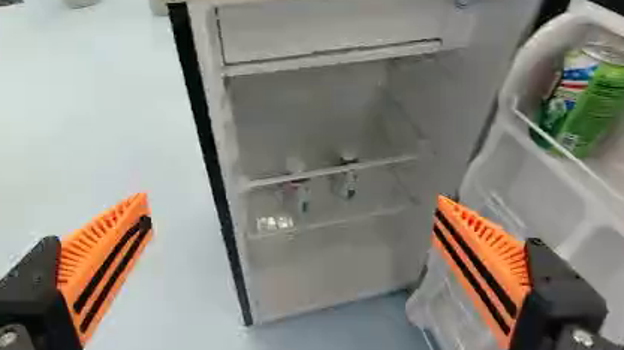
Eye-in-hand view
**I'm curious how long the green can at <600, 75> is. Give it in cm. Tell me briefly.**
around 10.8 centimetres

